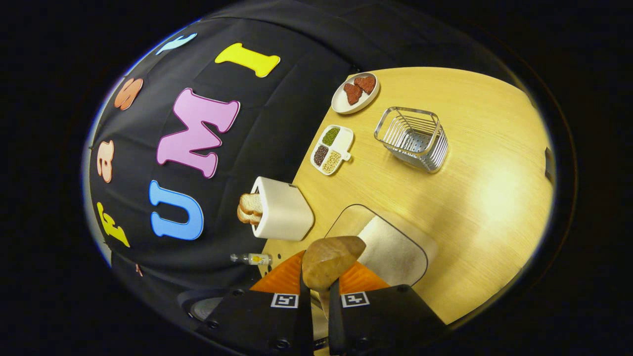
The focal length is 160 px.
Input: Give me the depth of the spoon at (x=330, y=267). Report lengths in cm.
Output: 8.5 cm
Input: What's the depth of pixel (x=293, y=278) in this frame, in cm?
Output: 8.7 cm
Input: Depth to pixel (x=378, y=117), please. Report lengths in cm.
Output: 36.3 cm
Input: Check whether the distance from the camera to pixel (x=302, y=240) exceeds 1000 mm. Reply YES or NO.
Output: NO
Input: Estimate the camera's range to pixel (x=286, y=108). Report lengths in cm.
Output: 61.6 cm
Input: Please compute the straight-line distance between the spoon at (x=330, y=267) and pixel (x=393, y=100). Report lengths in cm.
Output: 44.0 cm
